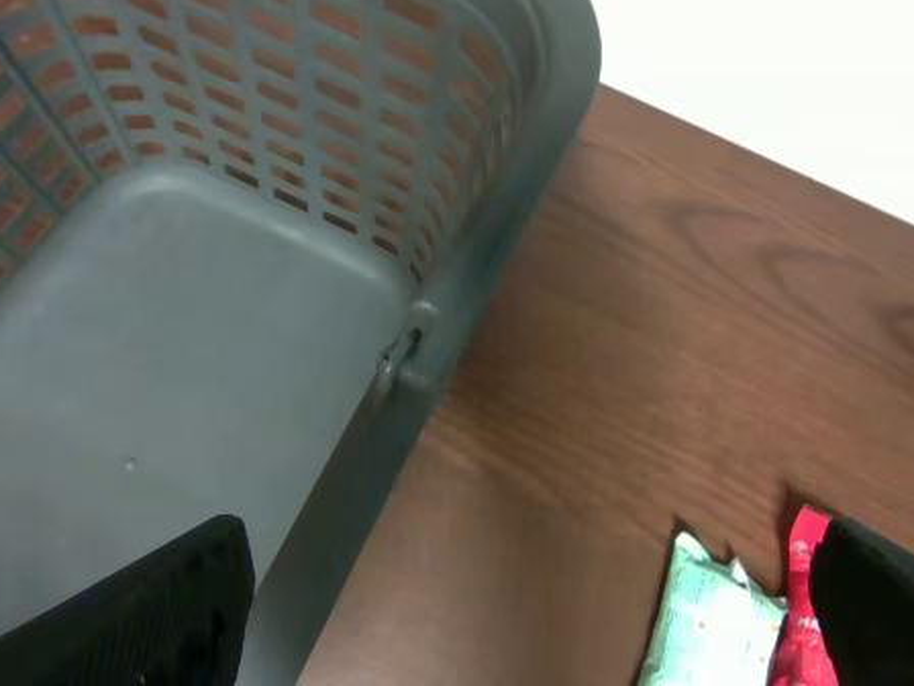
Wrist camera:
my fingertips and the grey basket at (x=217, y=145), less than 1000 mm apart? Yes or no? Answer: Yes
